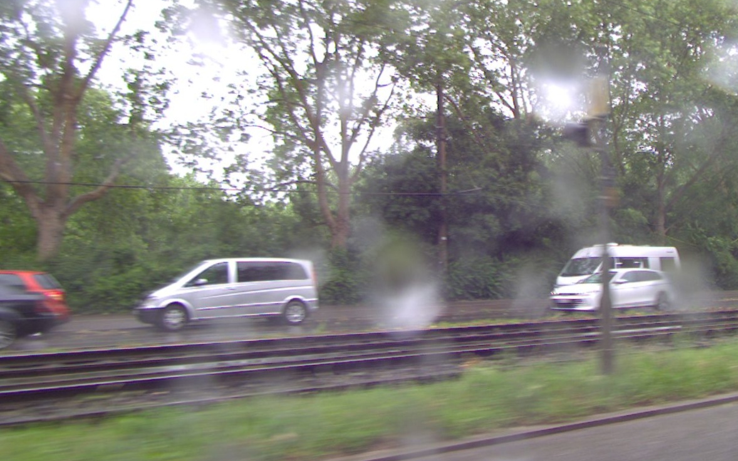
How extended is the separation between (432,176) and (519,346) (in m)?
17.5

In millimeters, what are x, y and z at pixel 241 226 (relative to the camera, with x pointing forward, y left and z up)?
(24379, 4778, 128)

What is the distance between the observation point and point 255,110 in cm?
2847

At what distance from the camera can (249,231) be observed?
80.5 feet

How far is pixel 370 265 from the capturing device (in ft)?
86.7

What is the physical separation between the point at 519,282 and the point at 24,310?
21.6 metres

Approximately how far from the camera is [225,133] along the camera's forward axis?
31925 millimetres

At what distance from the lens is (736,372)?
21.5 ft

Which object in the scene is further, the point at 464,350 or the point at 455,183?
the point at 455,183

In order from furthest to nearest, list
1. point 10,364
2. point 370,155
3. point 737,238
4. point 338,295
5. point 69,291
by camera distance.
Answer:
point 737,238
point 370,155
point 338,295
point 69,291
point 10,364

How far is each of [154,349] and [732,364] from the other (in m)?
8.24

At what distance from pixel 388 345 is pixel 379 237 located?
18807mm

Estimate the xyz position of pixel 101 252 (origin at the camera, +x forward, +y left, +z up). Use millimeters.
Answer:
(22824, 9204, -738)

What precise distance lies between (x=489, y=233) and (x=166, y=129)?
15740mm

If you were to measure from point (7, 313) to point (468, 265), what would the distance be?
62.8 feet

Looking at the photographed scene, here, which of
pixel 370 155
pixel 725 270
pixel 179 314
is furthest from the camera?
pixel 725 270

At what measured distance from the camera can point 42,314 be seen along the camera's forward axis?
12.1 metres

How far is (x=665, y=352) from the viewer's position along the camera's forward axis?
6.82 meters

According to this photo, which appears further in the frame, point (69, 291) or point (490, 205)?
point (490, 205)

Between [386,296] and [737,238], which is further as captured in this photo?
[737,238]

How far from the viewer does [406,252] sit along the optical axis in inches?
1098

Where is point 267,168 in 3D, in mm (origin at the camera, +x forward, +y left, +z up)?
(34283, 5341, 3219)

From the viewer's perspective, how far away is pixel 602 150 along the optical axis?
20.6 ft
